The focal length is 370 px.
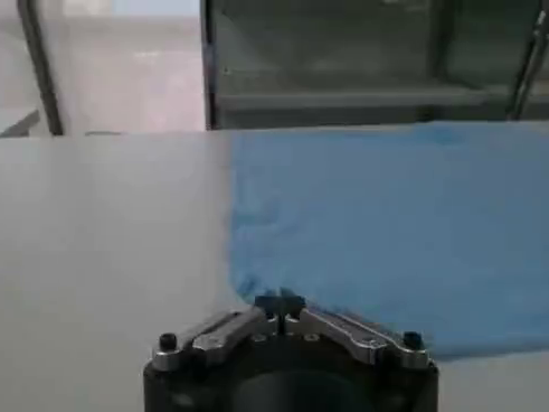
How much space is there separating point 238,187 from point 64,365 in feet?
0.85

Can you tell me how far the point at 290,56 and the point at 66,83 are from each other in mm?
974

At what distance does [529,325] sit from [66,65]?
1791mm

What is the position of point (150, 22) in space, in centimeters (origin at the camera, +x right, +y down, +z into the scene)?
(-51.0, -74.8, 148.8)

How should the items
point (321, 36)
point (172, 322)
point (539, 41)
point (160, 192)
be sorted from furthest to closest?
point (321, 36) > point (539, 41) > point (160, 192) > point (172, 322)

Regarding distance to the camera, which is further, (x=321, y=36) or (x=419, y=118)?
(x=419, y=118)

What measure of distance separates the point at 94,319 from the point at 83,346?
0.077ft

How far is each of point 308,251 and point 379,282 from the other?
0.07 meters

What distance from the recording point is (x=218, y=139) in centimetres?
58.3

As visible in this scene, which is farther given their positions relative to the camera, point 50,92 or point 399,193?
point 50,92

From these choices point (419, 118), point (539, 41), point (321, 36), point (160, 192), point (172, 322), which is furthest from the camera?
point (419, 118)

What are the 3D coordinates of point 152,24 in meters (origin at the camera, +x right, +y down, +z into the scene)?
(-0.501, -0.745, 1.491)

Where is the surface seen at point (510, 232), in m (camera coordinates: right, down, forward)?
(0.227, 0.025, 0.364)

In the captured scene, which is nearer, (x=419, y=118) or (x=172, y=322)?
(x=172, y=322)

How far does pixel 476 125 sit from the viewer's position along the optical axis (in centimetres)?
69.0

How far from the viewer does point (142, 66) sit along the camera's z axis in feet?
5.12

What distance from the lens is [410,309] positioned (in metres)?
0.26

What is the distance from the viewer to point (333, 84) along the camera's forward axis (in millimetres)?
1298

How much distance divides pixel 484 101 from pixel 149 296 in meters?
1.35

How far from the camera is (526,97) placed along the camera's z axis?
1.17m

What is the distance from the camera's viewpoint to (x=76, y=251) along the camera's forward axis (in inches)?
12.30

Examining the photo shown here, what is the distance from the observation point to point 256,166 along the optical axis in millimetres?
490

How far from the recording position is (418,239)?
0.35 meters
